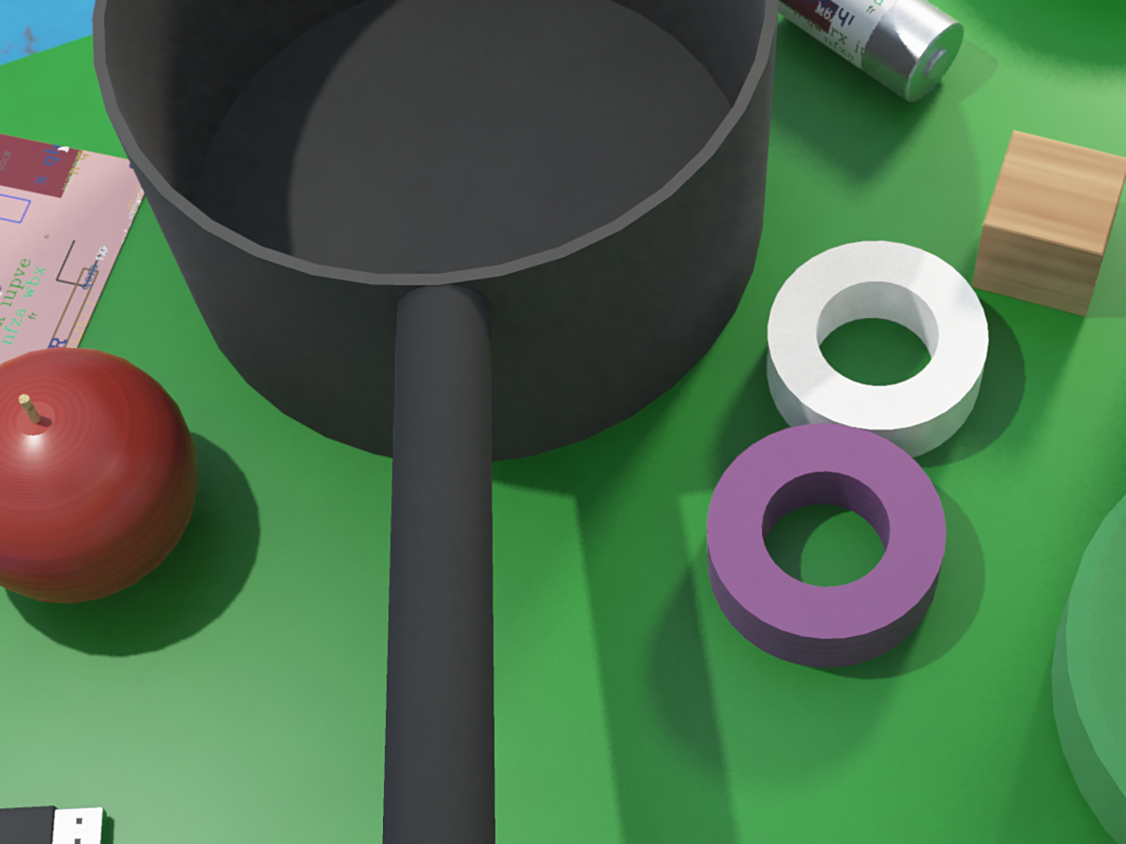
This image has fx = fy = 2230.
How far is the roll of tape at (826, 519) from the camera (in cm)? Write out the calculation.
Real span ≈ 6.2 cm
Endpoints: (826, 424), (826, 667)
Span in pixels = 667 - 424 = 243 px
Distance from the camera = focal length · real span / span in pixels = 2230 · 6.2 / 243 = 56.9 cm
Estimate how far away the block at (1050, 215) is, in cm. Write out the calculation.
Real span ≈ 4.3 cm
Endpoints: (1028, 301), (1069, 144)
Span in pixels = √((1069 - 1028)² + (301 - 144)²) = 162 px
Distance from the camera = focal length · real span / span in pixels = 2230 · 4.3 / 162 = 59.2 cm
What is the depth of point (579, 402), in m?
0.57
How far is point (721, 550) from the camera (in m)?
0.56
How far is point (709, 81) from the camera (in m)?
0.64
